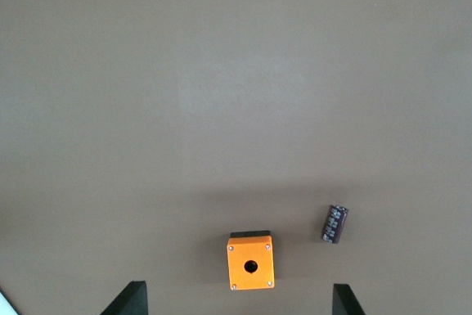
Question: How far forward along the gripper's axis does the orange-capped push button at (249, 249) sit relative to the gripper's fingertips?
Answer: 332 mm from the fingertips.

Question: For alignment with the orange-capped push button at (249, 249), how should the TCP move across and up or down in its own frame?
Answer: Shift 8 mm left and 95 mm down.

